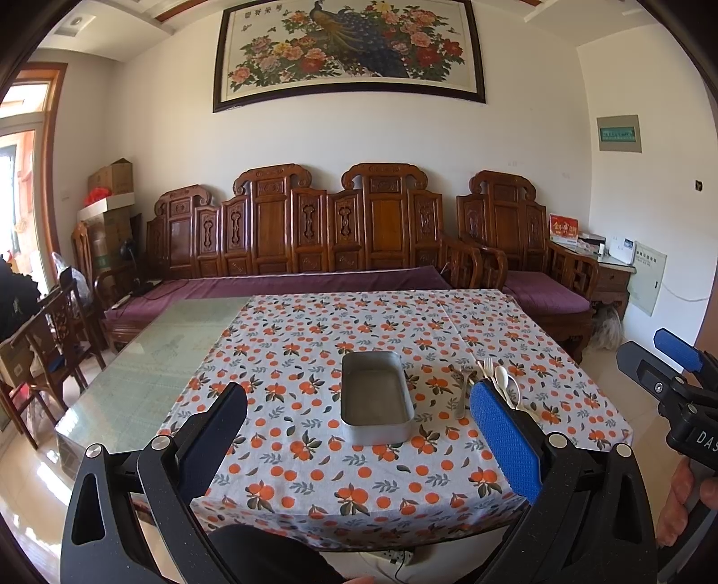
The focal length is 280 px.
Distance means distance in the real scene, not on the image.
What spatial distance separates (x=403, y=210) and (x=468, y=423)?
1.373m

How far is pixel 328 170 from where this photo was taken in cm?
154.9

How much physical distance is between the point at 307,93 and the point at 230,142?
59.0cm

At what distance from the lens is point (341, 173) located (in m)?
1.556

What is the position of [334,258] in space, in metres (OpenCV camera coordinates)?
(-0.144, -0.284, 1.632)

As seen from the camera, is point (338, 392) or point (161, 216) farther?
point (161, 216)

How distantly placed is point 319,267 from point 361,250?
276mm

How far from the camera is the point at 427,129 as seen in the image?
143.6 centimetres

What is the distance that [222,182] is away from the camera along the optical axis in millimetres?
1548

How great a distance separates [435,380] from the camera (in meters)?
0.571

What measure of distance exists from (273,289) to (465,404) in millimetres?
1145

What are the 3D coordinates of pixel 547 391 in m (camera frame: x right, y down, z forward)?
(0.423, 0.191, 0.493)

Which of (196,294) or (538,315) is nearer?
(538,315)

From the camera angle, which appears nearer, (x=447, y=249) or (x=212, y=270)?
(x=447, y=249)

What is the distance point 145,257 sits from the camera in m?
1.603

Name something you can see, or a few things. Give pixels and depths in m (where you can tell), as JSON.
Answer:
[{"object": "glass-topped table", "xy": [148, 364]}, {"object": "empty grey metal tin", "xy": [376, 398], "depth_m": 0.528}, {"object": "orange-patterned tablecloth", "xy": [314, 360], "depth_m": 0.650}]

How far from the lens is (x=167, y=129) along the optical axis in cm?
134.8

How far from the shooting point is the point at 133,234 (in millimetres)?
1563
